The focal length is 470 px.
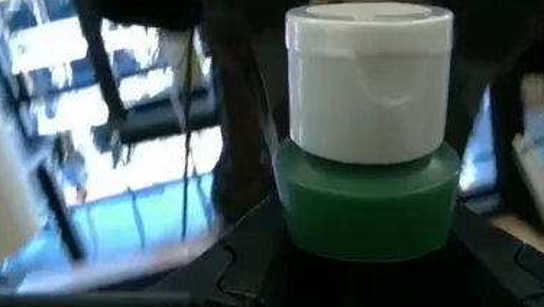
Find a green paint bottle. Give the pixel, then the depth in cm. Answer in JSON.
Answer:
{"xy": [366, 202], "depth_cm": 7.1}

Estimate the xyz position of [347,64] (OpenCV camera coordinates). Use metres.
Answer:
(0.011, -0.013, 0.068)

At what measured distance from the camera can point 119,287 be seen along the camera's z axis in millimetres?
686

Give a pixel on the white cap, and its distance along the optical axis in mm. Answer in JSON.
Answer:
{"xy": [369, 81], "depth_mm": 68}

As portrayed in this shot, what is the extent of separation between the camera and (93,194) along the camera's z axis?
253.2cm

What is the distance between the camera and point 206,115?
1051mm

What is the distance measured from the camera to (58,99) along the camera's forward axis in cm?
326.8

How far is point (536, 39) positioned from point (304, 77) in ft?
0.363

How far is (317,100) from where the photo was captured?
7.3cm

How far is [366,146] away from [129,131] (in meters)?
1.069

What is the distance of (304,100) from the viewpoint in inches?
2.96

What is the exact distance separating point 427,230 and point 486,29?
0.096 m

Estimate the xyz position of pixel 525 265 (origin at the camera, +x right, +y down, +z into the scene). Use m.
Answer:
(0.036, 0.016, 0.065)

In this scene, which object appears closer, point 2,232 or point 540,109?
point 2,232

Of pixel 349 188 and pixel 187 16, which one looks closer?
pixel 349 188

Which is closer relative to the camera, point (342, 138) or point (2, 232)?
point (342, 138)

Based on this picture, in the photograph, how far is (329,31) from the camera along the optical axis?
6.7cm

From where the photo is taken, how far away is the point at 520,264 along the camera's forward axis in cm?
6.5

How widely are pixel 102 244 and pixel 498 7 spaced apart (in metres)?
2.485
